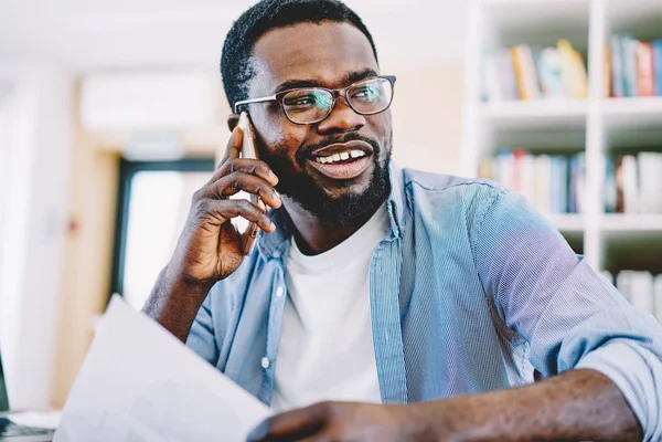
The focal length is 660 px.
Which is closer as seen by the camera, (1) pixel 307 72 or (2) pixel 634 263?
(1) pixel 307 72

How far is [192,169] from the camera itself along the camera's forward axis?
15.3ft

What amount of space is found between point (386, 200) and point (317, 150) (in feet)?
0.51

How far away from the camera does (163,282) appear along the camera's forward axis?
3.69 ft

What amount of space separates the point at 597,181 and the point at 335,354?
1498 mm

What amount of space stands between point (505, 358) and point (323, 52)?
62 centimetres

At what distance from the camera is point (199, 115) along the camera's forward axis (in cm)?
406

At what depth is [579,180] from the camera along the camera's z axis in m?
2.36

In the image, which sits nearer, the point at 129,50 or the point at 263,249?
the point at 263,249

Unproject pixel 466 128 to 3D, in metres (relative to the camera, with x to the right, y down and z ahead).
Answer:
(0.49, -0.34, 2.42)

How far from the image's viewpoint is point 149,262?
4664 mm

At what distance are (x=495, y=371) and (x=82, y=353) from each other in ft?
13.1

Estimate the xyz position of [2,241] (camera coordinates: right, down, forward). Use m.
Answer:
(-2.07, 0.13, 4.18)

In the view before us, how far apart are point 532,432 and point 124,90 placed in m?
4.08

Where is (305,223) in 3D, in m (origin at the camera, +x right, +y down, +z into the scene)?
(-0.05, 0.01, 1.32)

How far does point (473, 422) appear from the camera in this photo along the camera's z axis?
0.53 meters

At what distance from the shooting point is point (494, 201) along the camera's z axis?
3.43ft

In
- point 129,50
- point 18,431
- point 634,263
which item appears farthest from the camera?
point 129,50

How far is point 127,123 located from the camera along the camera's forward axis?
13.8 feet

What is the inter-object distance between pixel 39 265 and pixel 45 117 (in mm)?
943

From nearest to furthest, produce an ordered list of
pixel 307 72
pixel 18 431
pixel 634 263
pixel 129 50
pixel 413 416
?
pixel 413 416, pixel 18 431, pixel 307 72, pixel 634 263, pixel 129 50

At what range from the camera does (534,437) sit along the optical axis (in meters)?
0.56

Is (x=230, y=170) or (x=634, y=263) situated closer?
(x=230, y=170)
